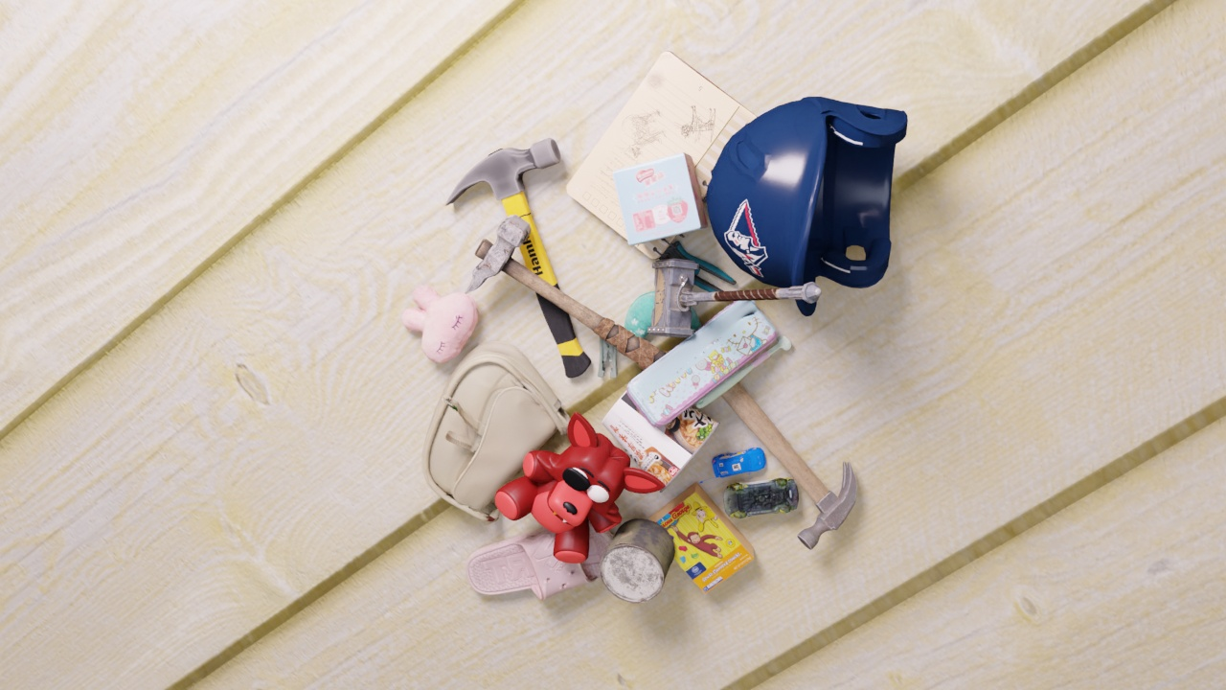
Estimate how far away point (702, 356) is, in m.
1.127
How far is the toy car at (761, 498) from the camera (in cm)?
122.5
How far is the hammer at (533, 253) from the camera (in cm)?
119.3
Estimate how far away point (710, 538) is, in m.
1.226
